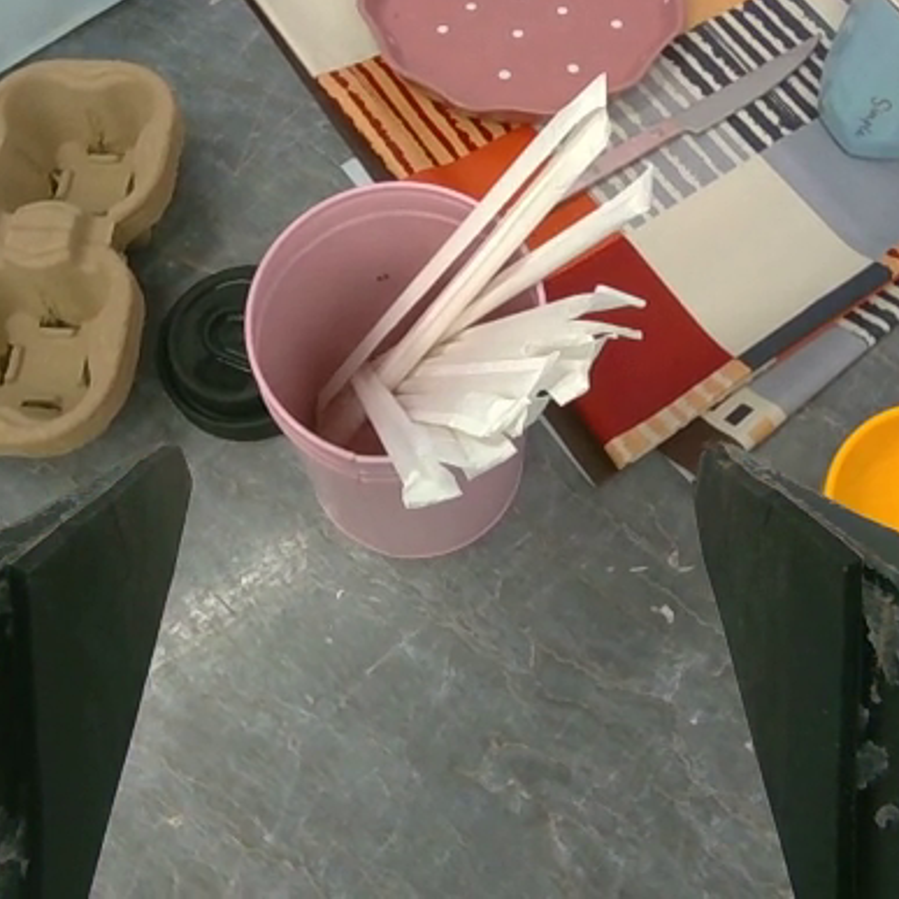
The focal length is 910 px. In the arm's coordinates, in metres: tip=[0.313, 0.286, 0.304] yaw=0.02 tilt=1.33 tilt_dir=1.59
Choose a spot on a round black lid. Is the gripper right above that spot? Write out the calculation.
Round black lid: pixel (210, 386)
Where the gripper would land: (443, 676)
Offset right in the image ≈ -0.110 m
Offset up in the image ≈ 0.127 m
Image right, in the arm's axes = (cos(yaw), sin(yaw)) = (cos(0.02), sin(0.02)) = (1.000, 0.020)
Image up, in the arm's axes = (-sin(yaw), cos(yaw)) = (-0.020, 1.000)
Move = offset right × image right + offset up × image up = -0.110 × (1.000, 0.020) + 0.127 × (-0.020, 1.000) = (-0.113, 0.125) m
Target = tip + move = (0.313, 0.286) + (-0.113, 0.125) = (0.200, 0.411) m
Distance to move = √((-0.113)² + 0.125²) = 0.169 m
Lined up (within 0.02 m)? 0.169 ≥ 0.02, so no
